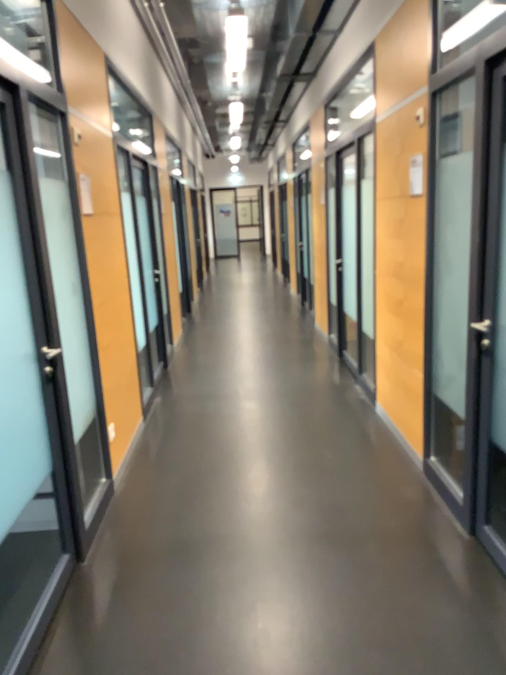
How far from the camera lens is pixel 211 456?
359 cm

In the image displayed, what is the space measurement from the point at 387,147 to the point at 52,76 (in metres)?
2.02

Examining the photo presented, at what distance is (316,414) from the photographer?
166 inches

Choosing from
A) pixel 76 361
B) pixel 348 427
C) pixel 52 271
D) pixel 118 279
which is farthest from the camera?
pixel 348 427

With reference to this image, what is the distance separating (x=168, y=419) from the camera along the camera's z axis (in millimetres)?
4309

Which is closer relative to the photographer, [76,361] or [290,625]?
[290,625]

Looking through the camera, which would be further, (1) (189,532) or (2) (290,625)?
(1) (189,532)

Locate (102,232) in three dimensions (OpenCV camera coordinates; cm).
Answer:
(-92, -60, 338)

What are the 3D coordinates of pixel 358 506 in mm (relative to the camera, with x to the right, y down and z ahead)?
(558, 922, 2881)

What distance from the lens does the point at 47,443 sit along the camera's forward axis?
2201 mm

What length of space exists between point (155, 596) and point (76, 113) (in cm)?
248

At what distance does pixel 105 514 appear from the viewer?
2.95 meters

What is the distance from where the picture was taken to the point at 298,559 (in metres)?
2.46

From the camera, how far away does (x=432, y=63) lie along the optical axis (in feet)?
8.91

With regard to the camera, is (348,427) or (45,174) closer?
(45,174)

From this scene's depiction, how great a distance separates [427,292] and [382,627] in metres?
1.66

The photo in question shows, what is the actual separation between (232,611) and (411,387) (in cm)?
167

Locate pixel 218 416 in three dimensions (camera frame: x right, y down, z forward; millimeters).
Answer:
(-258, 673, 4285)

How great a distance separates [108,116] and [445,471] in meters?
2.98

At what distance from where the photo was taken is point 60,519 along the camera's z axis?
92.8 inches

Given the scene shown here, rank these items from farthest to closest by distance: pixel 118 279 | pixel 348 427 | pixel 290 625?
pixel 348 427
pixel 118 279
pixel 290 625

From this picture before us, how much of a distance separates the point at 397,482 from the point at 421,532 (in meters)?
0.50

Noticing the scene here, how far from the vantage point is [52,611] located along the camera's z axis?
85.7 inches
